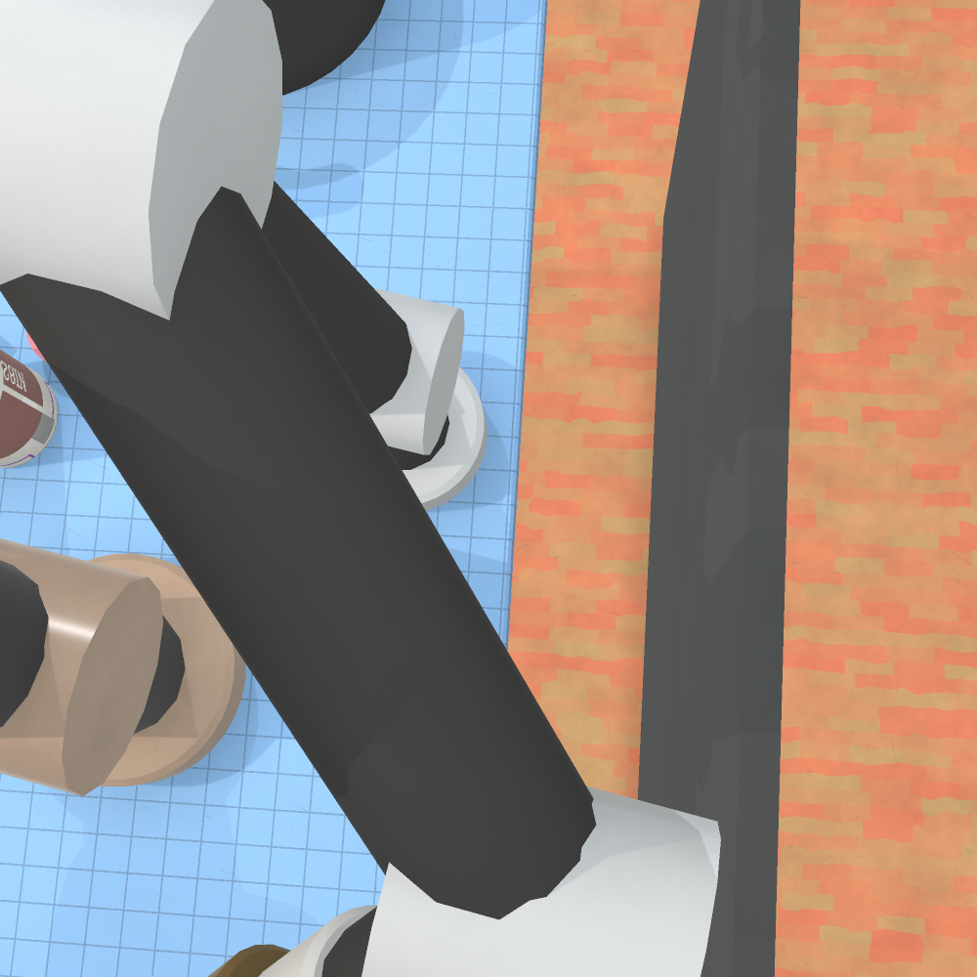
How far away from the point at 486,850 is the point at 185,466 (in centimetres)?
11.7

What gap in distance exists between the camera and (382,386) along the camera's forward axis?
1.905 ft

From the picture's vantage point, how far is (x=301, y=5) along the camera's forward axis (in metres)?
0.772

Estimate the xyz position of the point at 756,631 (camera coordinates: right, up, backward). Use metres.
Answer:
(0.134, -0.071, -0.661)

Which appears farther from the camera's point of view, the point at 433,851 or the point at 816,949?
the point at 816,949

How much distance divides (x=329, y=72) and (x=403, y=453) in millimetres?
286

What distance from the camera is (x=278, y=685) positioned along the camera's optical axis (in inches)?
12.23

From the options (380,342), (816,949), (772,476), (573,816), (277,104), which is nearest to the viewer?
(277,104)

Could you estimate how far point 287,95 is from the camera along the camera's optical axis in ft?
2.814

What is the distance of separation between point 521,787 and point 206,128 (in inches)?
6.62

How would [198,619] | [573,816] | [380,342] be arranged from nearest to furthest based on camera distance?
[573,816]
[380,342]
[198,619]

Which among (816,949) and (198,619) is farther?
(816,949)

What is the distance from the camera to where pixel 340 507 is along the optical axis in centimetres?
29.6

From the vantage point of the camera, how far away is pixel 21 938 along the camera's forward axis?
0.777 m

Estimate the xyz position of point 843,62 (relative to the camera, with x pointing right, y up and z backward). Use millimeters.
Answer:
(489, 587, -1824)

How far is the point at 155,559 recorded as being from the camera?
2.551 ft

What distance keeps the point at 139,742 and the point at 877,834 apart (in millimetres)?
1157

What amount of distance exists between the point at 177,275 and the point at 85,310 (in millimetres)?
20

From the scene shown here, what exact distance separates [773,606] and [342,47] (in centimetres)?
45.1

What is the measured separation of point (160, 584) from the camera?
0.772 metres

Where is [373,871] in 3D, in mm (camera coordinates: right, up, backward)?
(-67, -223, -770)

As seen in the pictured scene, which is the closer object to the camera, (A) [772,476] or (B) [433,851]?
(B) [433,851]

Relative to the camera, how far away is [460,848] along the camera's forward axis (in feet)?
1.043
